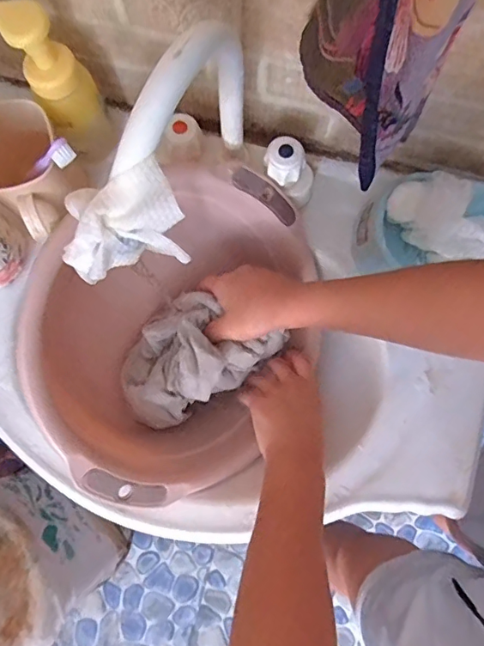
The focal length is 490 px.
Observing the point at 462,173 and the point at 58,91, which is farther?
the point at 462,173

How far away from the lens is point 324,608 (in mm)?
337

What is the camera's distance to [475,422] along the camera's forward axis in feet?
1.63

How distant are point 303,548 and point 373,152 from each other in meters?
0.31

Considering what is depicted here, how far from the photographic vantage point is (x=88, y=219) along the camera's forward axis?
0.28m

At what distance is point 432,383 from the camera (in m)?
0.50

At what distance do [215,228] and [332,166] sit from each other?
0.469 ft

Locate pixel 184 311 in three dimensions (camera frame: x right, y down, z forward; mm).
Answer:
(-61, -12, 519)

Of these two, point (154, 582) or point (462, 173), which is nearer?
point (462, 173)

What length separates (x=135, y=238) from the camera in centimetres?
29.0

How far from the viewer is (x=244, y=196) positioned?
46.4 centimetres

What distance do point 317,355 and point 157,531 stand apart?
0.787ft

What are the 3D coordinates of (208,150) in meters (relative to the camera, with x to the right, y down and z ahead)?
(-0.035, -0.176, 0.506)

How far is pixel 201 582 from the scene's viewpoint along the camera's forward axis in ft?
3.83

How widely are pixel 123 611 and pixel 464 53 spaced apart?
125.5 cm

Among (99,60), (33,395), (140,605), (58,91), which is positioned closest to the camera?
(33,395)

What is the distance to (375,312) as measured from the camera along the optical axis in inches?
14.75

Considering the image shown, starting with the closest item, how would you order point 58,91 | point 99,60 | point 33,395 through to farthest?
point 33,395 < point 58,91 < point 99,60

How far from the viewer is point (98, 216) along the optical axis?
0.918ft

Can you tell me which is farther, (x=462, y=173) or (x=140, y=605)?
(x=140, y=605)

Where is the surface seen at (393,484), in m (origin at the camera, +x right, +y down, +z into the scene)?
(0.150, 0.159, 0.489)

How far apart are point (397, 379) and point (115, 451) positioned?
28.9 cm

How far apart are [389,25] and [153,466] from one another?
406 mm
